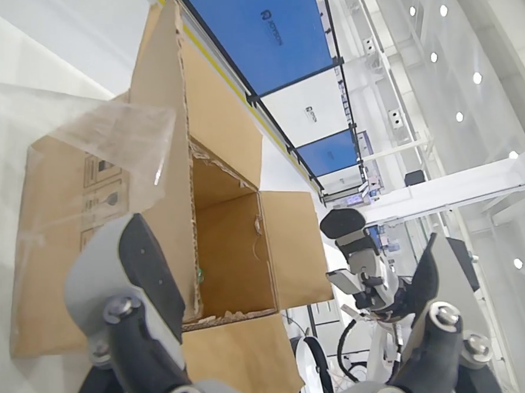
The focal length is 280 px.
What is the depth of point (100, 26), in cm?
133.1
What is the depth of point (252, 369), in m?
0.34
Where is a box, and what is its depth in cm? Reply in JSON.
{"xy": [255, 243], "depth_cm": 52.3}
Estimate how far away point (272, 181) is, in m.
3.54
